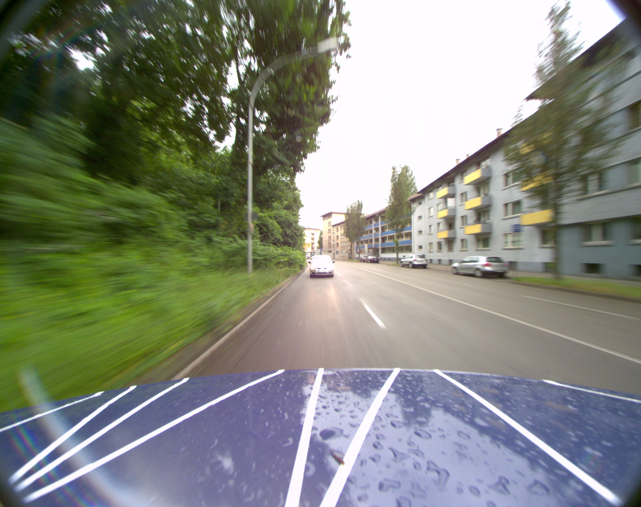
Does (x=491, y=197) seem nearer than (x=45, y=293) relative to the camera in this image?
No

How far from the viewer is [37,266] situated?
14.8 ft

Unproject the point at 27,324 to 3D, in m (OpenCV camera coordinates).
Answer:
(-4.55, 1.06, 3.48)

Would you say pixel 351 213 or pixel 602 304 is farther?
pixel 351 213

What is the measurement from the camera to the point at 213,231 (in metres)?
12.2

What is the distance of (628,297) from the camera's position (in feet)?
26.9

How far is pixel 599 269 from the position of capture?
41.6 feet

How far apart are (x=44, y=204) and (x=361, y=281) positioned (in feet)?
44.5

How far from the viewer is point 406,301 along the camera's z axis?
838 cm

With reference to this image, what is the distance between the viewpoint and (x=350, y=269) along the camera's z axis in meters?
26.5

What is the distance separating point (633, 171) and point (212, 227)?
2134cm

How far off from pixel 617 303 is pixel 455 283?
6.30 metres

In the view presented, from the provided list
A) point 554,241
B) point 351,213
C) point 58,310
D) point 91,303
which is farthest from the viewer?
point 351,213

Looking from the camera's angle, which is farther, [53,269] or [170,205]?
[170,205]

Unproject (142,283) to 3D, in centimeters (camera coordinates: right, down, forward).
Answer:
(-427, 65, 535)

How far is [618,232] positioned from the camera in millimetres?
11615

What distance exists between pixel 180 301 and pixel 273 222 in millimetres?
15879

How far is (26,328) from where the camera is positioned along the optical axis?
3.42 meters

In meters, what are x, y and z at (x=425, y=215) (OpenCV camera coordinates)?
(17.88, -6.90, 38.86)

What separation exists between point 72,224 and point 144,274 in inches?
78.5

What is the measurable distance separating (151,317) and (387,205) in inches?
1324

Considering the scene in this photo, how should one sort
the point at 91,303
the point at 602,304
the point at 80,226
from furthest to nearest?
the point at 602,304, the point at 80,226, the point at 91,303

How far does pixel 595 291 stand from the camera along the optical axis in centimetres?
894
